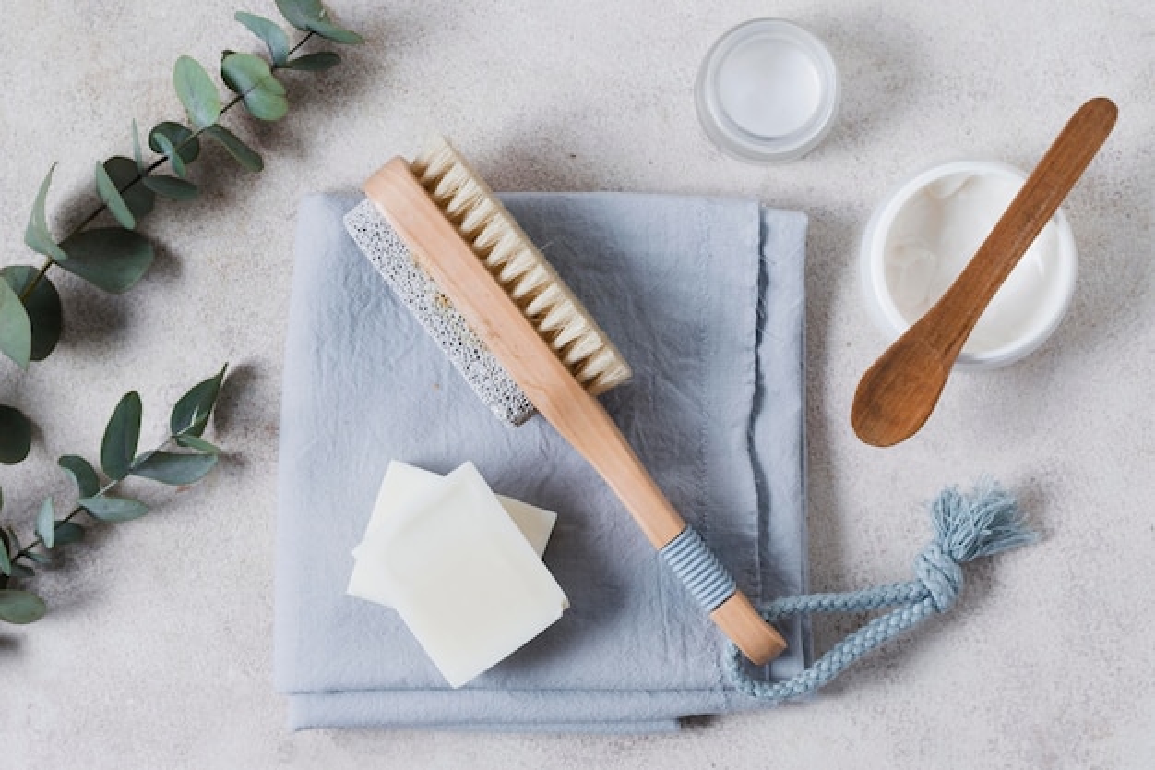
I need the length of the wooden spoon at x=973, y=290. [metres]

My estimate is 0.161 metres.

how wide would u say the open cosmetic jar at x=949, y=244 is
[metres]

Maybe 0.083 metres.

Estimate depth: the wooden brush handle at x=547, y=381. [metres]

Looks like 0.692 metres.

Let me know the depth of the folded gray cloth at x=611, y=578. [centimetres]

The depth is 73.4 centimetres.

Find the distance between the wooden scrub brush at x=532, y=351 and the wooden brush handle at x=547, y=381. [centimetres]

Straight line: 1.3 centimetres.

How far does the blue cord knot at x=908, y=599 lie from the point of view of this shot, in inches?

It's roughly 28.7 inches from the lens.

